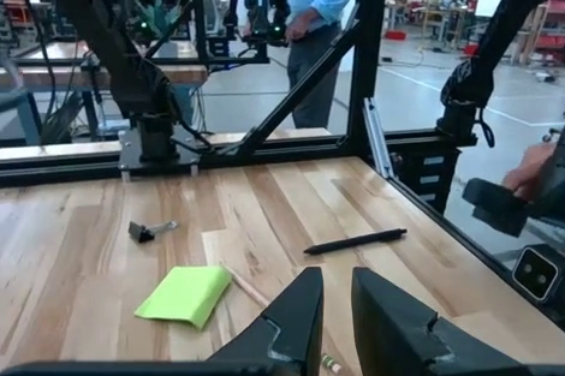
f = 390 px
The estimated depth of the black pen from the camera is 50.2cm.
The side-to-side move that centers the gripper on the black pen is 8.7cm right.
